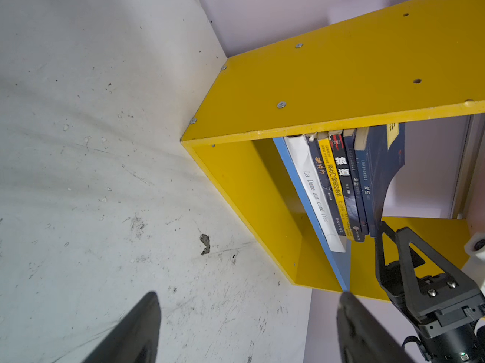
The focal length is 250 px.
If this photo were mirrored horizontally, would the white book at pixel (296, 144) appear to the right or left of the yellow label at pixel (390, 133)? right
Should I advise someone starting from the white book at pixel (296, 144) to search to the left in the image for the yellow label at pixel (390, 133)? no
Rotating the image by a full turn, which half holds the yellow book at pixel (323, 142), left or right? right
